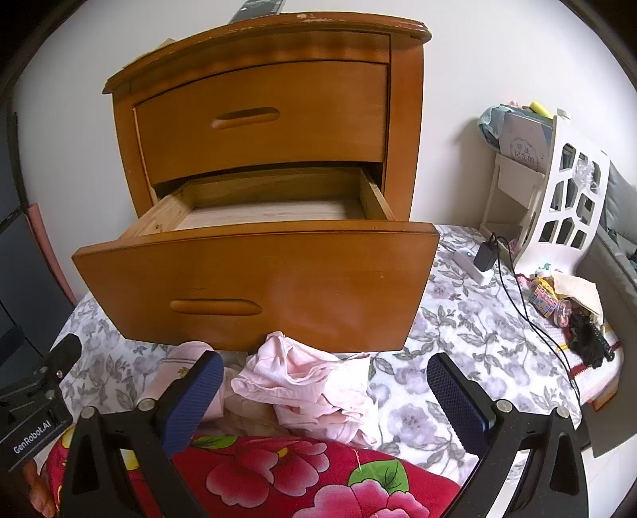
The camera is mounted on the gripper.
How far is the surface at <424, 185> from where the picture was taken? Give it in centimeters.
66.6 centimeters
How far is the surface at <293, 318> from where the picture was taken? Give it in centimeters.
21.9 centimeters
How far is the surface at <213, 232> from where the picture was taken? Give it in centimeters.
16.9 centimeters
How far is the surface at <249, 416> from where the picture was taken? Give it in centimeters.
18.8 centimeters
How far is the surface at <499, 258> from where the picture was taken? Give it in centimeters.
57.9 centimeters
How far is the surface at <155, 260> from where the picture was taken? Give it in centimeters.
17.7 centimeters
